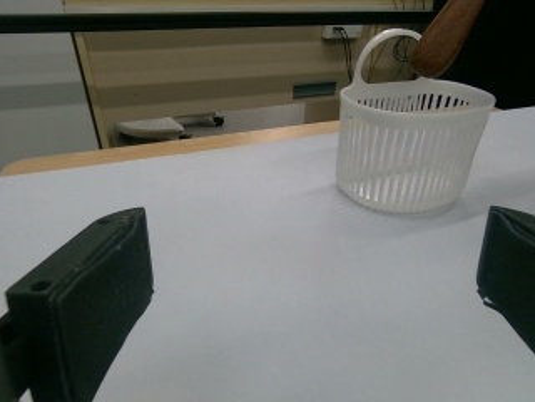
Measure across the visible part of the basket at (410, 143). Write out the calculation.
True span ≈ 12.4 cm
Edge pixels: (339, 100), (476, 151)
Span in pixels = √((476 − 339)² + (151 − 100)²) = 146 px
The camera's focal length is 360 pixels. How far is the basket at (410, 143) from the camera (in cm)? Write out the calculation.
Depth = focal length × true span / span in pixels = 360 × 12.4 / 146 = 30.6 cm
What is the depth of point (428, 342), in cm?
20.9
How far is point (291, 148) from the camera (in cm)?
44.7
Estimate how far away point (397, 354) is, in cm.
20.2
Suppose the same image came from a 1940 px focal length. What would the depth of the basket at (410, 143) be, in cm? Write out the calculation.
Depth = focal length × true span / span in pixels = 1940 × 12.4 / 146 = 164.8 cm
